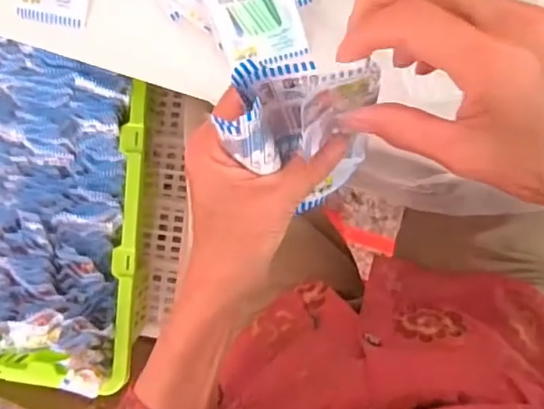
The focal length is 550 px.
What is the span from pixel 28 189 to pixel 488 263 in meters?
0.559

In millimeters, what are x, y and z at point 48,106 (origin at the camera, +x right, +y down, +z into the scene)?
(-283, -124, 685)

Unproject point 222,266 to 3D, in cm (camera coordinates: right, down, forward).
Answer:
(-2.7, 3.3, 30.3)

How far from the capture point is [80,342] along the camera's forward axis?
0.682m

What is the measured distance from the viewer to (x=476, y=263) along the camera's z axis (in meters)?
0.538

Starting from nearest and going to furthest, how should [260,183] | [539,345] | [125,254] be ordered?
[260,183], [539,345], [125,254]

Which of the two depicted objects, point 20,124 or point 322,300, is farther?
point 20,124

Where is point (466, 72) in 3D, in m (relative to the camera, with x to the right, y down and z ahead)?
(0.074, -0.050, 0.208)

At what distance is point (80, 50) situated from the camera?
0.573 m

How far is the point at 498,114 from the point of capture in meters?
0.215

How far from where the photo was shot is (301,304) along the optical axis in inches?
21.57

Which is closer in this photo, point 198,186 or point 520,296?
point 198,186

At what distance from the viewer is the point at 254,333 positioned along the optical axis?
21.52 inches

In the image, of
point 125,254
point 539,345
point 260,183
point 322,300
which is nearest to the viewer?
point 260,183

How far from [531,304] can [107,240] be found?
0.485 m

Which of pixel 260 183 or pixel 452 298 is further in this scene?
pixel 452 298

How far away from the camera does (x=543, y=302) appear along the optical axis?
49.6cm

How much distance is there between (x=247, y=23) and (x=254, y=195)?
0.188 m

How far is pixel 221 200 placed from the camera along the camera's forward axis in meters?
0.299

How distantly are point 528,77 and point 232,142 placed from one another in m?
0.138

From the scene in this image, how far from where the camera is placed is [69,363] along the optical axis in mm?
679

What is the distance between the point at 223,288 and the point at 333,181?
0.089 meters

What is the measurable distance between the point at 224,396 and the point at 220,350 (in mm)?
224
